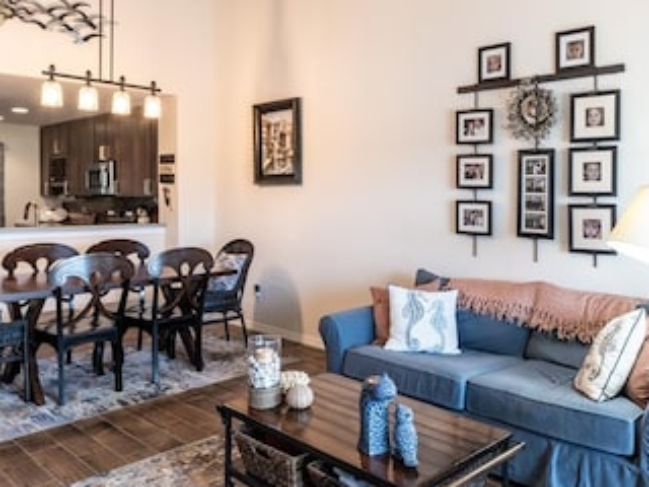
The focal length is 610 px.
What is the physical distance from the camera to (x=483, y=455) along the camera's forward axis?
2.28 m

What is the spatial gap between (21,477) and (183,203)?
11.2 feet

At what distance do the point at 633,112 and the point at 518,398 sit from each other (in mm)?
1709

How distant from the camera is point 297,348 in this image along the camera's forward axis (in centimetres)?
533

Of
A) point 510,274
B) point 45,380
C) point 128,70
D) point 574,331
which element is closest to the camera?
point 574,331

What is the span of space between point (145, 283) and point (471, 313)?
91.5 inches

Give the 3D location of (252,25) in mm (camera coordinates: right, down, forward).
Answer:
(-658, -2063, 5779)

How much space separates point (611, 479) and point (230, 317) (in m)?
3.59

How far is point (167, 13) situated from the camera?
236 inches

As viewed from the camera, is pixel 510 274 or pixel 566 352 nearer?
pixel 566 352

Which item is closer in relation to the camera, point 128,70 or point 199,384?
point 199,384

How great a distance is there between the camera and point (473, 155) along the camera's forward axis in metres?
3.95

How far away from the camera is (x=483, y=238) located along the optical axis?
3.96m

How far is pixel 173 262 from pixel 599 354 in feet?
10.2

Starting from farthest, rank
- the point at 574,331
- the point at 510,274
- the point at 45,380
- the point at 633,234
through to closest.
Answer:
the point at 45,380, the point at 510,274, the point at 574,331, the point at 633,234

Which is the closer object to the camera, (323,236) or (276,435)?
(276,435)

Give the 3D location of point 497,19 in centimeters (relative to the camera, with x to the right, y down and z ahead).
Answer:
(113, -146, 377)

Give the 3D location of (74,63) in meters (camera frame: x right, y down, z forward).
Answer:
(-2.11, -1.56, 5.53)

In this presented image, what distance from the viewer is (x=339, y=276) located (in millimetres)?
5051

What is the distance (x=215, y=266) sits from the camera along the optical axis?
5.40 metres

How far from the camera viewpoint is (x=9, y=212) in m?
9.35

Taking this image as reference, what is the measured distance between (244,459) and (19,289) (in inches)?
86.9

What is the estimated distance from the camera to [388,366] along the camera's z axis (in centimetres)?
343
